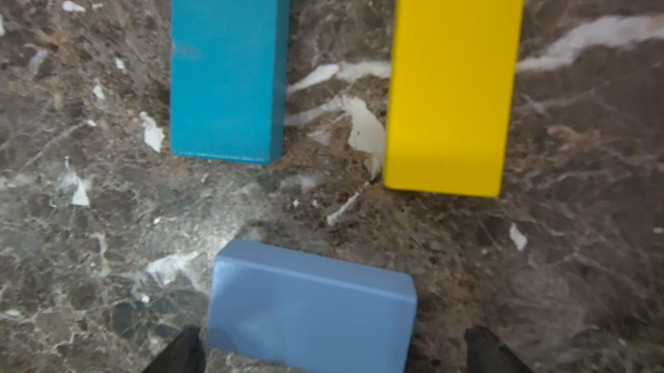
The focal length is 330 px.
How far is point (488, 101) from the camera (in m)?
0.09
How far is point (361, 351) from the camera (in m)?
0.10
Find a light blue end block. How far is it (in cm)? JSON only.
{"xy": [318, 314], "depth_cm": 9.5}
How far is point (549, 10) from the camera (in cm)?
9.4
